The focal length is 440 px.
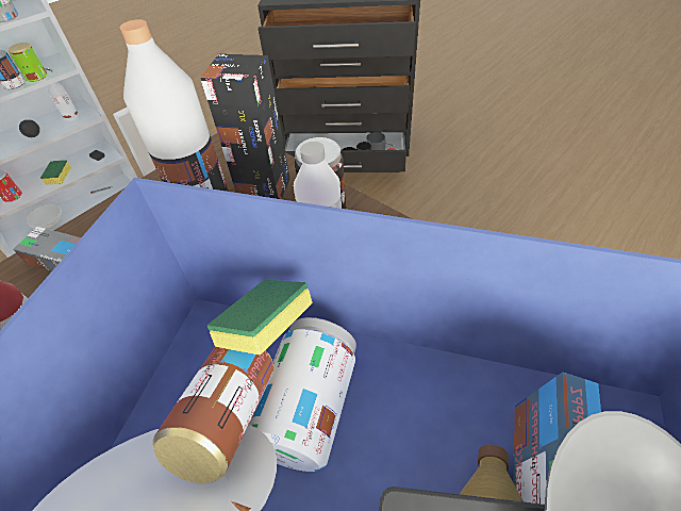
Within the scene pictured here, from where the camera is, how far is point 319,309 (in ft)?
1.845

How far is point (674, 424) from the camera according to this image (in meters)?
0.467

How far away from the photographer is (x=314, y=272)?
19.85 inches

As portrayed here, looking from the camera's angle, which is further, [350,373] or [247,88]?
[247,88]

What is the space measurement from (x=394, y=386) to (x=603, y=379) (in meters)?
0.241

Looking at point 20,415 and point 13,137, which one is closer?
point 20,415

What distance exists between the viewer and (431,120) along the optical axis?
2.365 m

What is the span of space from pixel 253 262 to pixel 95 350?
18.7 centimetres

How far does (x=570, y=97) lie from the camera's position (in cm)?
243.7

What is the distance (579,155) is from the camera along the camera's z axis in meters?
2.106

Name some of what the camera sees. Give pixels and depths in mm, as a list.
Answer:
- sponge [260,316]: 418 mm
- box [248,122]: 640 mm
- bottle [168,113]: 550 mm
- jar [306,393]: 440 mm

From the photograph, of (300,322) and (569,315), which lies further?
(300,322)

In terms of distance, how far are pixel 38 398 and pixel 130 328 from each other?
11.9cm

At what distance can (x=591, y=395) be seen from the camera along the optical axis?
1.352 feet

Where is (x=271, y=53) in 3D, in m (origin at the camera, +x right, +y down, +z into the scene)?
(-0.259, -0.762, 1.670)

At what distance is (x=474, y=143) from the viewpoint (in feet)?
7.271

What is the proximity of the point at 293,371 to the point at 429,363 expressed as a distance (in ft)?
0.604

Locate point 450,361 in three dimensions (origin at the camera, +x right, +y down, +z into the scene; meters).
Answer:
(0.136, 0.131, 0.547)
